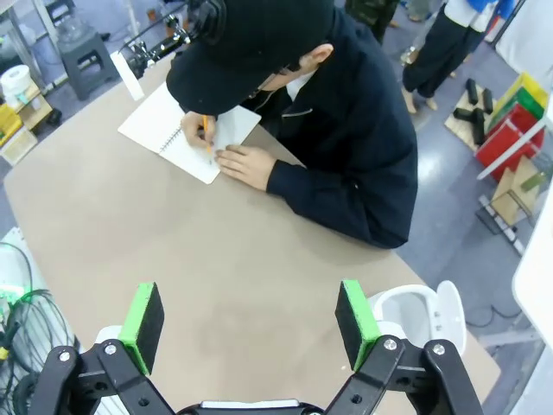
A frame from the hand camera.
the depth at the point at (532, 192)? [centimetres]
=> 139.8 centimetres
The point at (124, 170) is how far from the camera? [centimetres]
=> 63.5 centimetres
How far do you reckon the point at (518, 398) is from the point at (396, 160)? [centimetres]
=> 184.3 centimetres
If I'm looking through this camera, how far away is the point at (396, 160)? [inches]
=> 20.4 inches
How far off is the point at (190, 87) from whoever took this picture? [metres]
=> 0.378 metres
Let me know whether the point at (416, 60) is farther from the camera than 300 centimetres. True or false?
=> false
